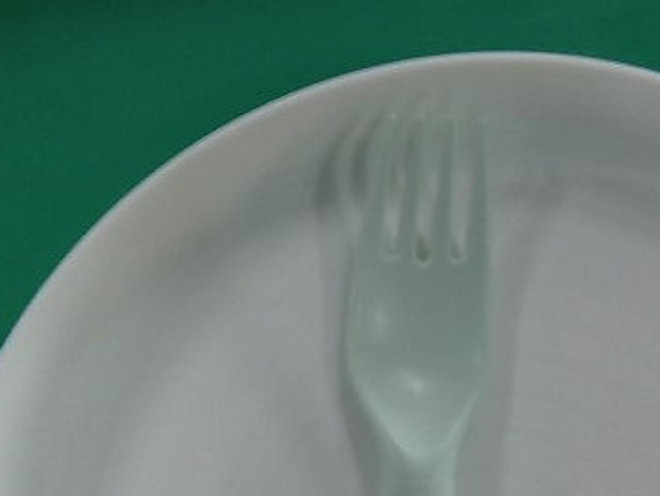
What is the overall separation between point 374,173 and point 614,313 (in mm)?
47

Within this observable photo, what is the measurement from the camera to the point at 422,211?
14.6 cm

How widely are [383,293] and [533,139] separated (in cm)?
3.5

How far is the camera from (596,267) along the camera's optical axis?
0.477 ft

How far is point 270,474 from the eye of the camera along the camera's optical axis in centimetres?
14.6

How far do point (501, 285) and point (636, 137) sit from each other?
32mm

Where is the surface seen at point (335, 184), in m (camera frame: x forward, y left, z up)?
(0.145, -0.001, 0.011)

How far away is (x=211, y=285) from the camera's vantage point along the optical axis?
0.147 metres

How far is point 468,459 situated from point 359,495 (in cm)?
2.0

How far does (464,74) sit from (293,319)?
0.162 feet

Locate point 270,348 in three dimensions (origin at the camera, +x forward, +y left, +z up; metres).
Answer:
(0.148, 0.010, -0.017)

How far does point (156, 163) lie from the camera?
0.158m

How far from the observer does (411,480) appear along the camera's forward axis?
14.2 cm

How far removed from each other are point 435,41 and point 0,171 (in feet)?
0.270

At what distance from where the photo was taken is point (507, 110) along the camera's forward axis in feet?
0.451

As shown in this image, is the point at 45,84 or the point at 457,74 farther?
the point at 45,84

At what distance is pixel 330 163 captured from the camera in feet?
0.470

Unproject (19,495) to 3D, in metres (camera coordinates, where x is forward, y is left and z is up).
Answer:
(0.141, 0.052, -0.041)

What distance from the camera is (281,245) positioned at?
0.485ft

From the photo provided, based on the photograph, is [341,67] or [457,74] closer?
[457,74]

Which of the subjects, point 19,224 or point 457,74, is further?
point 19,224
